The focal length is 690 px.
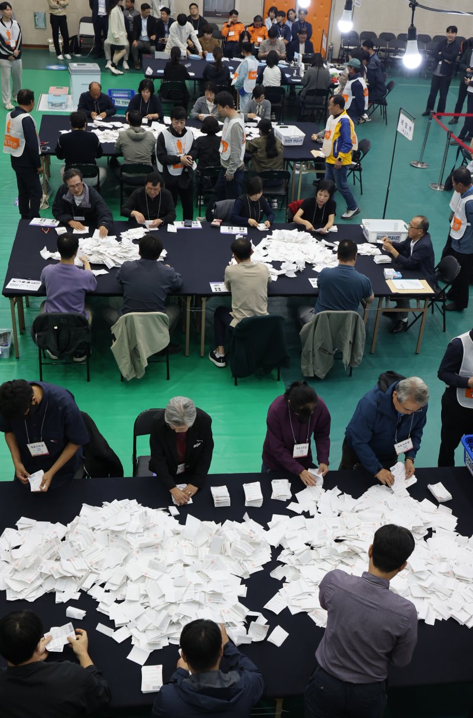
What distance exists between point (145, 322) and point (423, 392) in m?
2.65

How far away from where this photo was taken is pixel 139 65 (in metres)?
14.6

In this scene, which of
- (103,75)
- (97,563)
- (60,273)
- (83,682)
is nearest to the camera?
(83,682)

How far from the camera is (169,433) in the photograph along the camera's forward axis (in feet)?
12.8

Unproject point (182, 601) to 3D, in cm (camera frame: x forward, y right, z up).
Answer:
(324, -26, -115)

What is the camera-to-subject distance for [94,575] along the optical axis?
334 centimetres

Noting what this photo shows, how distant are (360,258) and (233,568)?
4093 millimetres

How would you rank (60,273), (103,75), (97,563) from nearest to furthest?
1. (97,563)
2. (60,273)
3. (103,75)

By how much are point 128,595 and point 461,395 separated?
2591 mm

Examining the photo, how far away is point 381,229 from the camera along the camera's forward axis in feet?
22.9

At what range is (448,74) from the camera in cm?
1251

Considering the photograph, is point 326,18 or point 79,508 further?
point 326,18

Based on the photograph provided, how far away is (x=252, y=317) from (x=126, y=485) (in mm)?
2248

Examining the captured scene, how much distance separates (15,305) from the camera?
6527mm

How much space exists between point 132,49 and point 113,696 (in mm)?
14274

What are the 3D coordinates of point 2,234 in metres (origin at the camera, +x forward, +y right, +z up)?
(8.12, -2.77, 1.48)

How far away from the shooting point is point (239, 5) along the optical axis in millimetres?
15977

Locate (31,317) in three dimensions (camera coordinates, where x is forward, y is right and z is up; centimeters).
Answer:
(662, -198, 40)

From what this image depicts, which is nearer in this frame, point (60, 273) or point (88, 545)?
point (88, 545)

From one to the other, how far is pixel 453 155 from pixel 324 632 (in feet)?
32.8

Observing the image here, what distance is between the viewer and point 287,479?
3.99 meters

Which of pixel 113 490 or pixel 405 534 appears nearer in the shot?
pixel 405 534

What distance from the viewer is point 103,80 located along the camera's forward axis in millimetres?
13719
